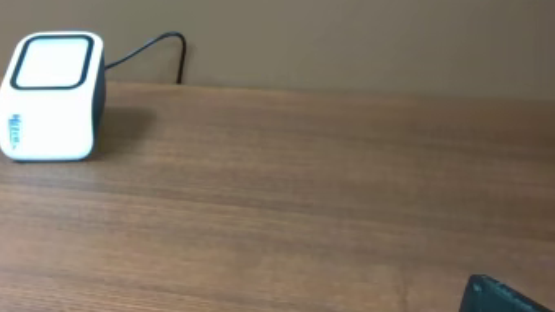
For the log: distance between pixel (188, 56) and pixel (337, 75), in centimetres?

17.6

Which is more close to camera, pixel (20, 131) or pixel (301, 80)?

pixel (20, 131)

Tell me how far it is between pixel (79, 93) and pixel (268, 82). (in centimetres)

24.4

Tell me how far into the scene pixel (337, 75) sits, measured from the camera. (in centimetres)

62.5

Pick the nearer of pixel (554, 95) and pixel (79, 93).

pixel (79, 93)

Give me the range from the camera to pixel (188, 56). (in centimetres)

61.7

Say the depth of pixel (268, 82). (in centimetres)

63.3

